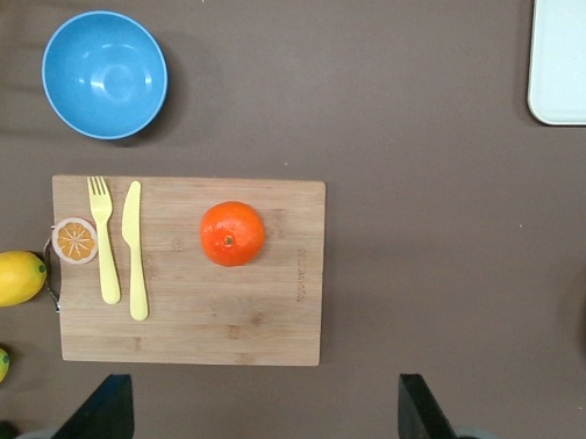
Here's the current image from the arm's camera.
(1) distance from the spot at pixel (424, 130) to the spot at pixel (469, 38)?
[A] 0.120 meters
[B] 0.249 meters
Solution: A
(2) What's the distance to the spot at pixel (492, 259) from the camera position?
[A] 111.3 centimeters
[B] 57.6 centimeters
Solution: B
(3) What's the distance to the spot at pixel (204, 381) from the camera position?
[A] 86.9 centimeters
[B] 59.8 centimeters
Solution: B
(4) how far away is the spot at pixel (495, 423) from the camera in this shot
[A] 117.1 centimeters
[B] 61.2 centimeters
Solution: B
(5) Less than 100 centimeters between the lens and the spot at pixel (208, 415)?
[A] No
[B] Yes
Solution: B
